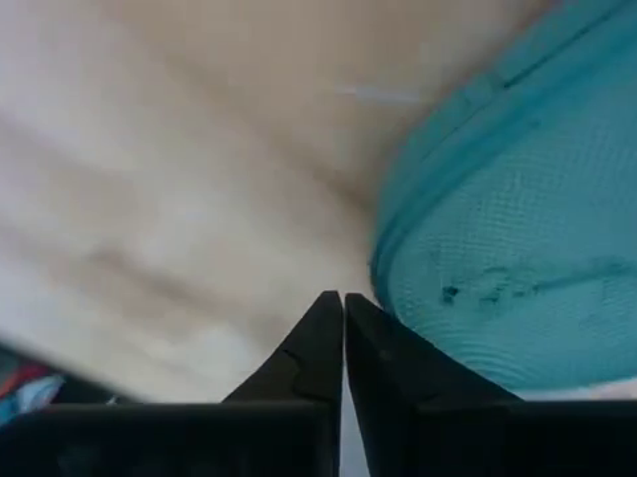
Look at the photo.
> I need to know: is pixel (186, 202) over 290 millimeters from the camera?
No
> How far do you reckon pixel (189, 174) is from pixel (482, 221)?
Going straight from pixel (189, 174) to pixel (482, 221) covers 76 millimeters.
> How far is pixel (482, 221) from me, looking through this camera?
The distance between the camera and pixel (482, 221) comes out to 106 millimeters.
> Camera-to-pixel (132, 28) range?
Measured from the camera, pixel (132, 28) is 89 millimeters away.
